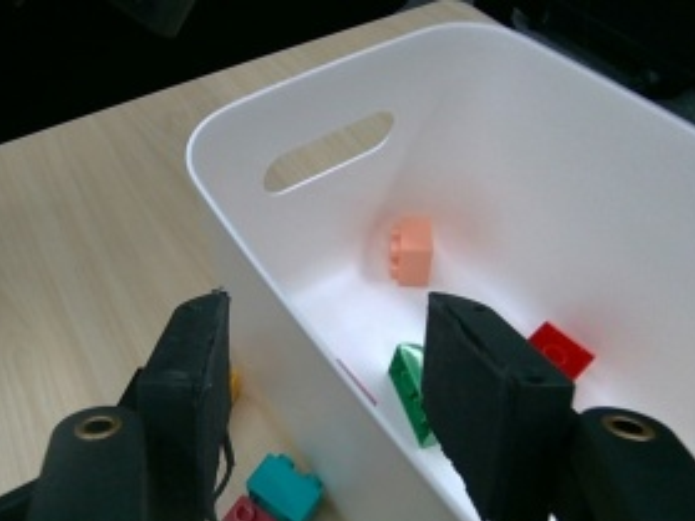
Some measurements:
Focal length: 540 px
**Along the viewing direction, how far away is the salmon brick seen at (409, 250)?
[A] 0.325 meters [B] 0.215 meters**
A

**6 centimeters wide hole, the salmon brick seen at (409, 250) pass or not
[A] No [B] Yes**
B

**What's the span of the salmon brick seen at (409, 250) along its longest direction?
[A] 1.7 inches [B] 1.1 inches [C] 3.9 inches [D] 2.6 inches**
A

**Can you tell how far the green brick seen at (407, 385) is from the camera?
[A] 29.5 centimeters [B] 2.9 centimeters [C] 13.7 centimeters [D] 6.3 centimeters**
A

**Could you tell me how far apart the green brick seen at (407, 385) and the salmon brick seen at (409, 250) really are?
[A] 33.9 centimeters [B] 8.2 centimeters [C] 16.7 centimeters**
B

